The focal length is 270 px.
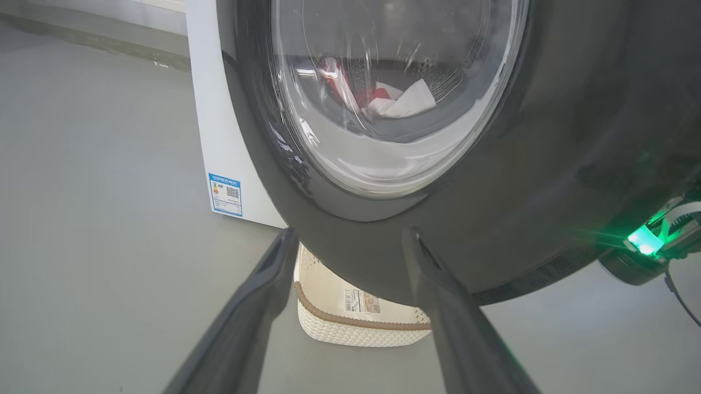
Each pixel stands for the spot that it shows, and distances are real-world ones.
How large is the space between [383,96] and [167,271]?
54.9 centimetres

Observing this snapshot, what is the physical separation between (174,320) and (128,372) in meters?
0.10

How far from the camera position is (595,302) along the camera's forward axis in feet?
2.47

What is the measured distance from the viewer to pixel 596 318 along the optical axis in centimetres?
71.0

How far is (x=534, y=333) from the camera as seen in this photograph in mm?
631

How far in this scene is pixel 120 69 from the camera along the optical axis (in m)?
1.08

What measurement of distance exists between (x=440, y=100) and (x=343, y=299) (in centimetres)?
43.7

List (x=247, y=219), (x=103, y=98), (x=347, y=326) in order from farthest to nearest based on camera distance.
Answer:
(x=103, y=98) > (x=247, y=219) > (x=347, y=326)

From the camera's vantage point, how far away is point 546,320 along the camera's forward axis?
668 mm

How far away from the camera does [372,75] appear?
0.48 meters

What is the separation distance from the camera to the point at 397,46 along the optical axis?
448 mm

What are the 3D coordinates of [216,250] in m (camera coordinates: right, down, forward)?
(-0.300, 0.088, 0.592)

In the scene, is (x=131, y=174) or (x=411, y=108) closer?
(x=411, y=108)

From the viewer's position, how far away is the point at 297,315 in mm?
530

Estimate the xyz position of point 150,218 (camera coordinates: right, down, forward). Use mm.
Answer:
(-466, 17, 608)

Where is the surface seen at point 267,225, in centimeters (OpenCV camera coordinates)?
(-20.3, 3.4, 64.9)

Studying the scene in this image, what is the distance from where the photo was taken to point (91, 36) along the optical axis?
3.478ft

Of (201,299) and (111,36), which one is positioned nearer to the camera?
(201,299)

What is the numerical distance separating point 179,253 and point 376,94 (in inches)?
20.62

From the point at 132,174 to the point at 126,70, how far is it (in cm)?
74.6

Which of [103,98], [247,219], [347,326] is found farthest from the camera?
[103,98]

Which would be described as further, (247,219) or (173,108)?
(173,108)

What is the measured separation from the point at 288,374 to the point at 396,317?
243 millimetres
